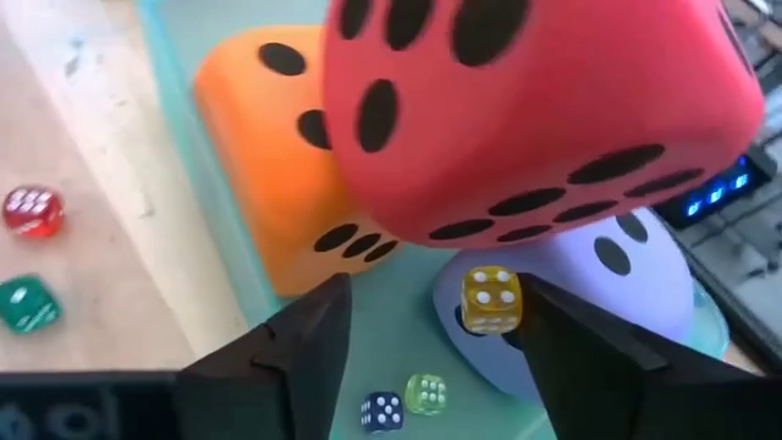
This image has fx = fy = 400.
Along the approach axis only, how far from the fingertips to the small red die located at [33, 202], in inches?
1.6 inches ahead.
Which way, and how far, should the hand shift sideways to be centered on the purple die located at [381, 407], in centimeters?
Approximately 1.7 centimeters to the left.
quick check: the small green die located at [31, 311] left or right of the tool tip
For the small green die located at [31, 311], it's left.
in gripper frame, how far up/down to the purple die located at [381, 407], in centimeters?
The up/down move of the end effector in its own frame that lines it up with the purple die located at [381, 407] is 6.9 centimeters down.
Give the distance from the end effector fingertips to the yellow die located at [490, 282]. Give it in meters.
Looks like 0.017 meters.
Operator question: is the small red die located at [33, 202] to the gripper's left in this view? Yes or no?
Yes.
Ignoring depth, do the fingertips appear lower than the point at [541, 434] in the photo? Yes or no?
No.
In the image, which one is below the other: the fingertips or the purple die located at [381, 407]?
In the image, the purple die located at [381, 407] is below the fingertips.
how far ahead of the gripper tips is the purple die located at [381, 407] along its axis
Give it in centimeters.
2.6 centimeters forward.
